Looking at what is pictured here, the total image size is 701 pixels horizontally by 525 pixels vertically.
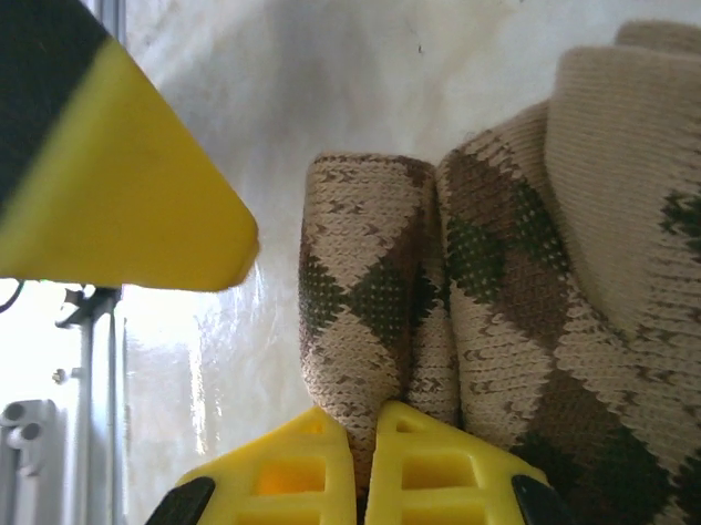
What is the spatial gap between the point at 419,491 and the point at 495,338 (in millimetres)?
33

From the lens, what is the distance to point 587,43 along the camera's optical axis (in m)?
0.10

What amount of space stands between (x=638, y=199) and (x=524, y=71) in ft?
0.17

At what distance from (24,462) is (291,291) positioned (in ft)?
0.67

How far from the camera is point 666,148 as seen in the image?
0.07m

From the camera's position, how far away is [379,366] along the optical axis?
0.267 feet

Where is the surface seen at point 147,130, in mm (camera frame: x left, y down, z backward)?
(30, -20, -65)

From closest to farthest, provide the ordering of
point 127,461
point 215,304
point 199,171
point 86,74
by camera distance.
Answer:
point 86,74, point 199,171, point 215,304, point 127,461

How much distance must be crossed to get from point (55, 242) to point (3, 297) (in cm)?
31.7

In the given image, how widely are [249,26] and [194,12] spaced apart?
0.07 metres

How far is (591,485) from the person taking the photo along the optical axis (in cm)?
7.1

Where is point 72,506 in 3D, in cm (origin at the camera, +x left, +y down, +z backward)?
(14.3, 12.6, -22.2)

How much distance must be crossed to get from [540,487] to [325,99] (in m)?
0.13

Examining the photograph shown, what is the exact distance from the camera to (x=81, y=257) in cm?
6.6

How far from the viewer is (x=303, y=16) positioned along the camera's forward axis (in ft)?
0.57

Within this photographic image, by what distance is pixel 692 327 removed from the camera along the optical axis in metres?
0.07

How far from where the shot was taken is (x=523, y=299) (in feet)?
0.26

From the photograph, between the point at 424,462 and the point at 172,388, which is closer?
the point at 424,462

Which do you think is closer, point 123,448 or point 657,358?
point 657,358

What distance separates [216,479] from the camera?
6.3 centimetres

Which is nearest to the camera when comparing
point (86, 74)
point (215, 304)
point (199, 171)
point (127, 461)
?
point (86, 74)

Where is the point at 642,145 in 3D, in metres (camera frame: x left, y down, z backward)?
(-0.046, -0.019, -0.068)

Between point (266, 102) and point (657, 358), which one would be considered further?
point (266, 102)
